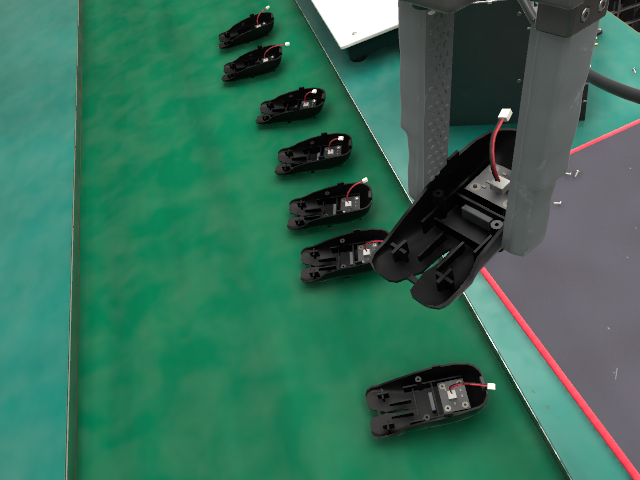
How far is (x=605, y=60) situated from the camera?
677 mm

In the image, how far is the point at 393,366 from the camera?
0.513m

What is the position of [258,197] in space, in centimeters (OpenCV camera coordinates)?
(-7.3, -5.0, 69.6)

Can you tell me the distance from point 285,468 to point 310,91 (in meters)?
0.462

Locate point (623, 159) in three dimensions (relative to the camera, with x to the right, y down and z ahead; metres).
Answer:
(0.297, -0.079, 0.575)

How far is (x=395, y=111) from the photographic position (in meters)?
0.714

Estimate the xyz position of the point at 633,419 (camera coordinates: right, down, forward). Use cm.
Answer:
(22.6, 12.9, 42.3)

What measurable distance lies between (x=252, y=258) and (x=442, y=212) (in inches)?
15.01

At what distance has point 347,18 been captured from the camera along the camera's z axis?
80.2 cm

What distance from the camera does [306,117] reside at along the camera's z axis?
75.6cm

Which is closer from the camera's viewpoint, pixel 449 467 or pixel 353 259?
pixel 449 467

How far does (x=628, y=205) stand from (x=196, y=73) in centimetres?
64.5

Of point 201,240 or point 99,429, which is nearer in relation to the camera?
point 99,429

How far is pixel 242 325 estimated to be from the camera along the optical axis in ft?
1.912

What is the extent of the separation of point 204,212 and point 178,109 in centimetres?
23.4

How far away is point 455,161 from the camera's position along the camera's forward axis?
0.277m

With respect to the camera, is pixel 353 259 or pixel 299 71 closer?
pixel 353 259

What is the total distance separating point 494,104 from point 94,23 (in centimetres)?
83.8

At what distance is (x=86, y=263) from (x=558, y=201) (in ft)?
1.732

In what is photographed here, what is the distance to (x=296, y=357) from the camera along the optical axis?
544 millimetres

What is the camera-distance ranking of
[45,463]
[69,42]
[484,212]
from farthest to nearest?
[69,42] → [45,463] → [484,212]

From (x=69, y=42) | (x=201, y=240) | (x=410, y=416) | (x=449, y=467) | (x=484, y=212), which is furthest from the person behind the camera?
(x=69, y=42)

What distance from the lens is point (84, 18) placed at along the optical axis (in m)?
1.153
